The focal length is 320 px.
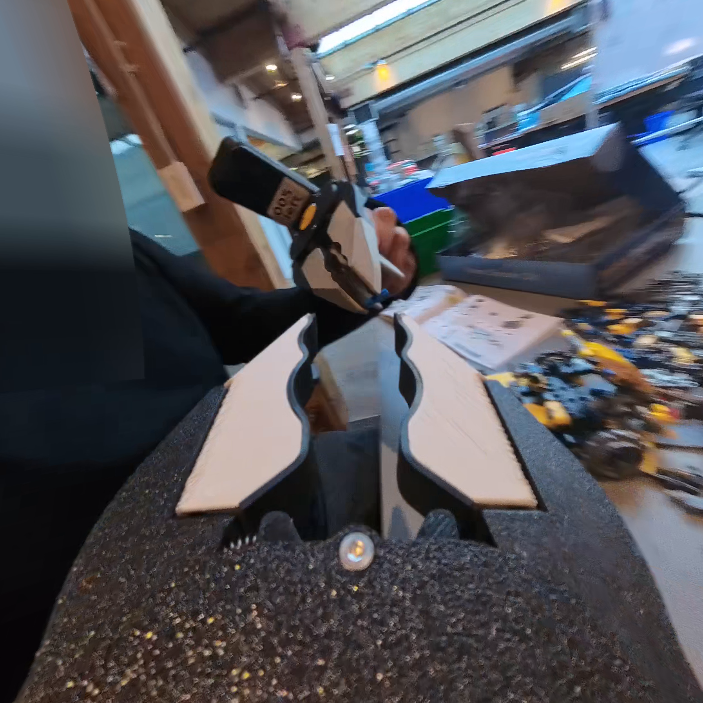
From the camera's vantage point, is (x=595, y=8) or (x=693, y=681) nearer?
(x=693, y=681)

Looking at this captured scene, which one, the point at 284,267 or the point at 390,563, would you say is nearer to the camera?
the point at 390,563

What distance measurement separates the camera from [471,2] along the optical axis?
14.998 ft

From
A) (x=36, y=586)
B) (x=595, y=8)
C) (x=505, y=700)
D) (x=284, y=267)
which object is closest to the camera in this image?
(x=505, y=700)

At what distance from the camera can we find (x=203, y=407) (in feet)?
0.282

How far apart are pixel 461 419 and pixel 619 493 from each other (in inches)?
8.85

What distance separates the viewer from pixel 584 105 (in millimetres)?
2455

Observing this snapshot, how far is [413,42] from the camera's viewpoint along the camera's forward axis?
192.94 inches

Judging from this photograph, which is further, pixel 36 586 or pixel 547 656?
pixel 36 586

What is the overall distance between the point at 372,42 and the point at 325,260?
22.053 feet

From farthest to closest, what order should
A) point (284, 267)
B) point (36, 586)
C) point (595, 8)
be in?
point (284, 267), point (595, 8), point (36, 586)

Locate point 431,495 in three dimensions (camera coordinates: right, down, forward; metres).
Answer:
(0.017, 0.032, 0.069)

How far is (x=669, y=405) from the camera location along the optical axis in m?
0.258

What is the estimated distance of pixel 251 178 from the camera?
254 mm

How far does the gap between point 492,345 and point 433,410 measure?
37.1cm

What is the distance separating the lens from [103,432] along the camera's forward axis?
257 millimetres

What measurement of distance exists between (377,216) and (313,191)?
0.070 metres

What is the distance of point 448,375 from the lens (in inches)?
3.82

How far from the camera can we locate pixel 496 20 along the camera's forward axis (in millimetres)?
4686

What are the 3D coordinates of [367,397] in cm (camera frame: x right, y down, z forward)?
(8.0, 23.6, 160.5)

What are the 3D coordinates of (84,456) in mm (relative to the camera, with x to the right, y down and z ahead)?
(-198, 79, 240)
